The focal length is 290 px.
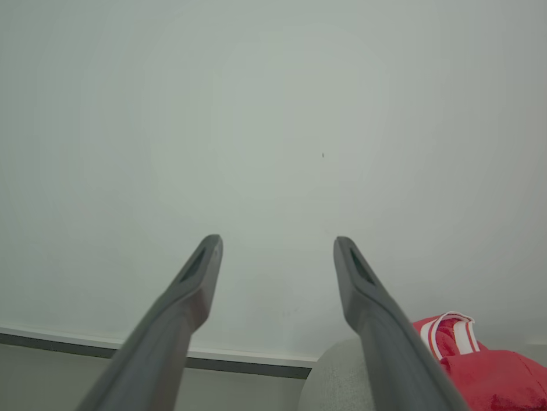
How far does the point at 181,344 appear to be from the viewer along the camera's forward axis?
7.1 cm

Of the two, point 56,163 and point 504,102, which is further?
point 56,163

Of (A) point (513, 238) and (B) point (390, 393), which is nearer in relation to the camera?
(B) point (390, 393)

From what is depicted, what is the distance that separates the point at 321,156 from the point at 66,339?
0.84 m

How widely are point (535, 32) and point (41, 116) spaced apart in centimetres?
96.3

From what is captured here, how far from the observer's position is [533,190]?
53.3 cm

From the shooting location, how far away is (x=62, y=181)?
2.117 feet

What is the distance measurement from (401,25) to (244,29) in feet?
0.91

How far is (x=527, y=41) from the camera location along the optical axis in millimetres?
476

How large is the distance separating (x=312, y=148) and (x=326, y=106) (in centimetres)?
8.0

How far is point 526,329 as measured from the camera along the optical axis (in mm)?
611

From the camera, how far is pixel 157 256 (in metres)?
0.67

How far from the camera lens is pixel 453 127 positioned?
527 mm

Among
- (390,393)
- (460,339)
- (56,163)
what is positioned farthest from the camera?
(56,163)

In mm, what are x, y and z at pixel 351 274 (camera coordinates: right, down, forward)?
(24, 22, 87)

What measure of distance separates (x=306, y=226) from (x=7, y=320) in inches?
35.13

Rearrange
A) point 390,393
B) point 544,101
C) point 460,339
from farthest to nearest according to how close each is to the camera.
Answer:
point 544,101, point 460,339, point 390,393

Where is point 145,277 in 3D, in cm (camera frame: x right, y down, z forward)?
(-31.6, 17.6, 68.8)

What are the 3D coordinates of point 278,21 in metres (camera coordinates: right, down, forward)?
(0.008, -0.326, 0.522)

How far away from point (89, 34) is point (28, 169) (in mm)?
331

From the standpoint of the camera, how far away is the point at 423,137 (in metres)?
0.54

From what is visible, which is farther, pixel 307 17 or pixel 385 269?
pixel 385 269

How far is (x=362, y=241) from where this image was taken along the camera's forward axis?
1.988 ft
